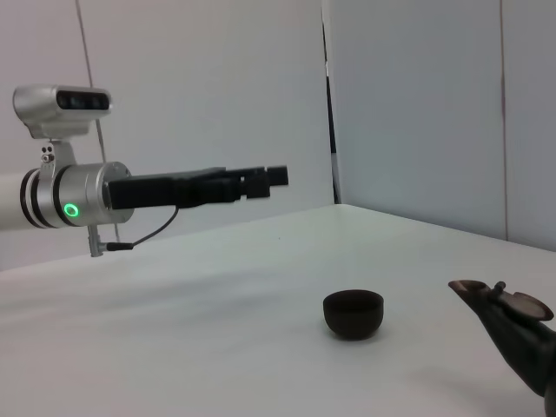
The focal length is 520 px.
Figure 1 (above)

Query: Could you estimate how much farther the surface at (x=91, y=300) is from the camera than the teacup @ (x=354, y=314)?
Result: about 17.3 cm
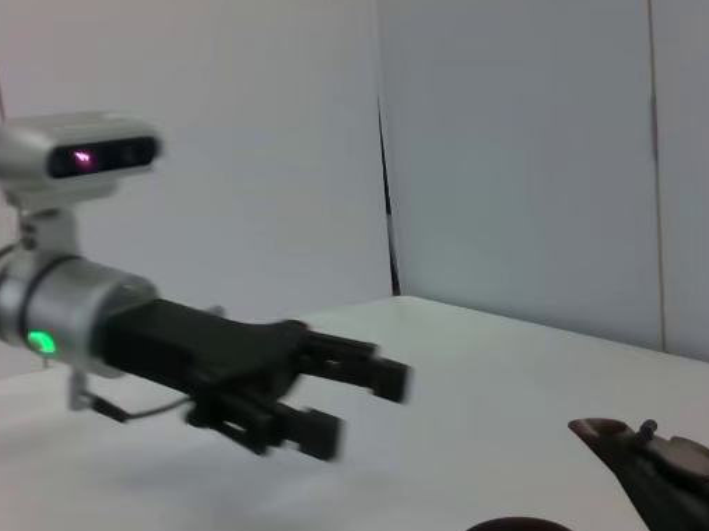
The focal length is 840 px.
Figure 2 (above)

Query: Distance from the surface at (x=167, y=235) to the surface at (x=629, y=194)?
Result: about 44.0 cm
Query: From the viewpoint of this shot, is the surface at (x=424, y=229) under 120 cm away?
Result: yes
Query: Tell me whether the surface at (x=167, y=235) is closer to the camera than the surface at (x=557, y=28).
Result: no
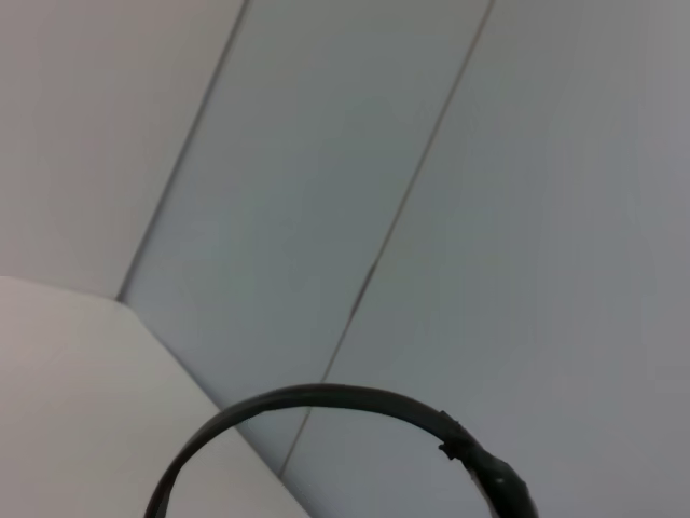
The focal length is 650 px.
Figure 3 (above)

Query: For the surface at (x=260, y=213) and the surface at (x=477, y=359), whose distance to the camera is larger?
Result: the surface at (x=260, y=213)
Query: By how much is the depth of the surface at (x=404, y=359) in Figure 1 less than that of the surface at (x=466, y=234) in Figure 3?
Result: 8.6 cm
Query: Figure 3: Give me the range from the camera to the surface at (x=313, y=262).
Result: about 60.3 cm
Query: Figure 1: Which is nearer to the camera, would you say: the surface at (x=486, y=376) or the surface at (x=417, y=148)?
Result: the surface at (x=486, y=376)
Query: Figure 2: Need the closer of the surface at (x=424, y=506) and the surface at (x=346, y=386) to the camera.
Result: the surface at (x=424, y=506)
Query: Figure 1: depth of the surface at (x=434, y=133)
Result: about 74.1 cm
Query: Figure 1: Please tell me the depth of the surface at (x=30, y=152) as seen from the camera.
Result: about 74.1 cm
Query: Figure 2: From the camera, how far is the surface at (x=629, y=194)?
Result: about 68.9 cm
